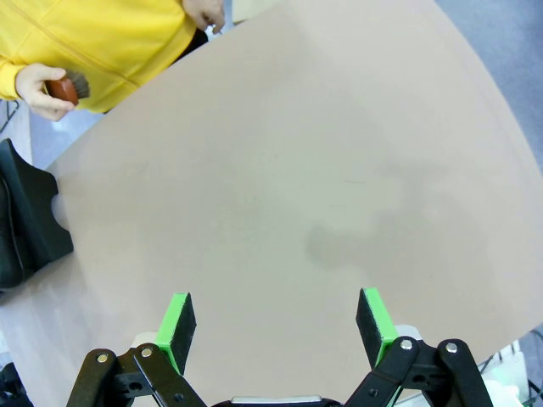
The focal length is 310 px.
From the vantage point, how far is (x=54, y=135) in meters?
1.72

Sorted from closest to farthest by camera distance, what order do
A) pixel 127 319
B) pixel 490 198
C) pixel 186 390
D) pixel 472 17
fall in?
pixel 186 390
pixel 490 198
pixel 127 319
pixel 472 17

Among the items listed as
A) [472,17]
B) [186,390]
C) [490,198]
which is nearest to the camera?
[186,390]

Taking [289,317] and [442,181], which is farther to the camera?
[289,317]

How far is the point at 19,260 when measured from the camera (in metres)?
0.43

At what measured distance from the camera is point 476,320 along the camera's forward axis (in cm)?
31.8

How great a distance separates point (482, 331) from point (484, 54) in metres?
1.40

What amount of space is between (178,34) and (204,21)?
70mm

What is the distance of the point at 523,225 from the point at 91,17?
0.73 m

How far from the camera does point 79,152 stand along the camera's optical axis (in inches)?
19.15

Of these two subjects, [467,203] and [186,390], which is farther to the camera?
[467,203]

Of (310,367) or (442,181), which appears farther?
(310,367)

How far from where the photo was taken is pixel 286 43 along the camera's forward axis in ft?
1.30

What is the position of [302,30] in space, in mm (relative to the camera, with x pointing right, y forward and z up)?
(45, 393, 261)

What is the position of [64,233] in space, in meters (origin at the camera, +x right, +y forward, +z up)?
(-0.376, 0.469, -0.043)

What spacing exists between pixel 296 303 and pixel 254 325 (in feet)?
0.21

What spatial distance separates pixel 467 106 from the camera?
332 millimetres

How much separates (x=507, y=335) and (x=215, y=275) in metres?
0.42

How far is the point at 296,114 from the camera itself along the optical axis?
0.39 m

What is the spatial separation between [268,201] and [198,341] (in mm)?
226

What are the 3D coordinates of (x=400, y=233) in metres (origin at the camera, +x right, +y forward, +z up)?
(0.156, 0.351, -0.029)

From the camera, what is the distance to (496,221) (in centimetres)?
31.8

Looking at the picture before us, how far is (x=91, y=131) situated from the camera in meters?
0.48
